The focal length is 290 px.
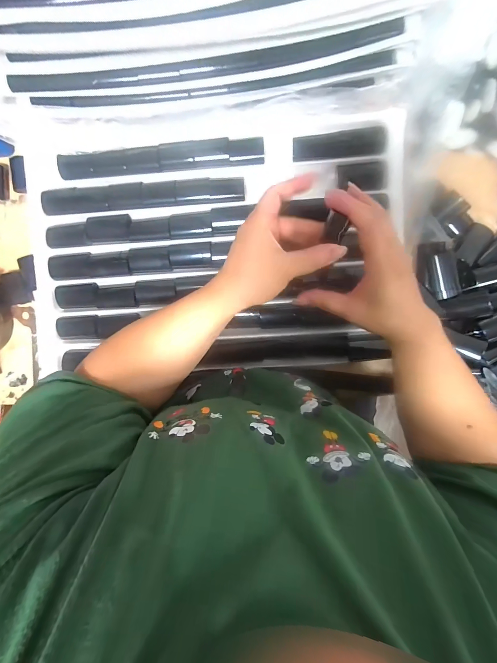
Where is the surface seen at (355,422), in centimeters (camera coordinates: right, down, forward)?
(10.6, 9.0, 28.7)

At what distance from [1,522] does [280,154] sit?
444mm

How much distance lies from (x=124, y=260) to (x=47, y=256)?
113 millimetres

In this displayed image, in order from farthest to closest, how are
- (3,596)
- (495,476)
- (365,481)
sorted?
(495,476) → (365,481) → (3,596)

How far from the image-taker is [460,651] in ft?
0.480

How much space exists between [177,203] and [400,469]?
390mm

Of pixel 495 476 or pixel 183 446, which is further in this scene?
pixel 495 476

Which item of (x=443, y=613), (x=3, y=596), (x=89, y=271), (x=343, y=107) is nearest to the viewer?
(x=3, y=596)

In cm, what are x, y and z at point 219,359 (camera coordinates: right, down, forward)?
(-3.9, 3.8, 39.8)

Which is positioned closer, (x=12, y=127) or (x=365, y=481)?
(x=365, y=481)

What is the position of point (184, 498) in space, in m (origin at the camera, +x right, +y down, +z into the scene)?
(-0.040, 0.106, 0.185)

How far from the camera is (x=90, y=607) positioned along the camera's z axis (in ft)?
0.447

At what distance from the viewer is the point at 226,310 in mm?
280

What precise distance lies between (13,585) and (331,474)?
0.200 metres

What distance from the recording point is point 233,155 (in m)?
0.391

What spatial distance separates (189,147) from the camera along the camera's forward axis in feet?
1.277

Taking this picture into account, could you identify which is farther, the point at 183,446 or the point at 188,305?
the point at 188,305

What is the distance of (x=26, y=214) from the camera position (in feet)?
1.367

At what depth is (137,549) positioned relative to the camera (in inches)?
6.16

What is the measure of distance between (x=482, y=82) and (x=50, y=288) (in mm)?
616

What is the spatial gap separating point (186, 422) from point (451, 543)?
20.1 centimetres

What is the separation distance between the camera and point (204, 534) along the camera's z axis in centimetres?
17.1

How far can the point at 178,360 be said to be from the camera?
0.293 meters
